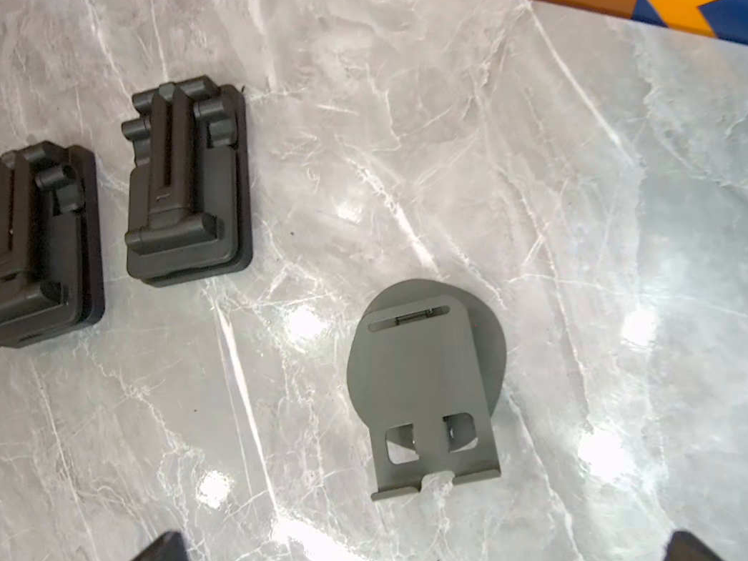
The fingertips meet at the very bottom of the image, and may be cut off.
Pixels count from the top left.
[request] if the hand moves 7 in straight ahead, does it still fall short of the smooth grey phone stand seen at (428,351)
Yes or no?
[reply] No.
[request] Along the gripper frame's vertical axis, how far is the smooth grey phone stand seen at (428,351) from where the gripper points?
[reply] 1.9 in down.
